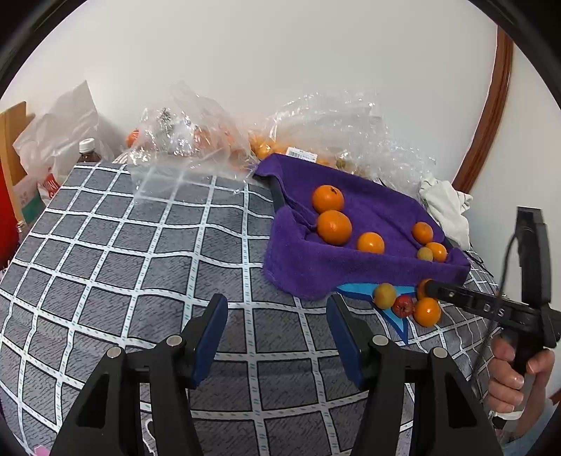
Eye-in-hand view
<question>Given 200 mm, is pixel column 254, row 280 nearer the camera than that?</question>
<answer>yes</answer>
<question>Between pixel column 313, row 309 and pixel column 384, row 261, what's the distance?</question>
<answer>86 mm</answer>
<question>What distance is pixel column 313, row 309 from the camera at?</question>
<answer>169 mm</answer>
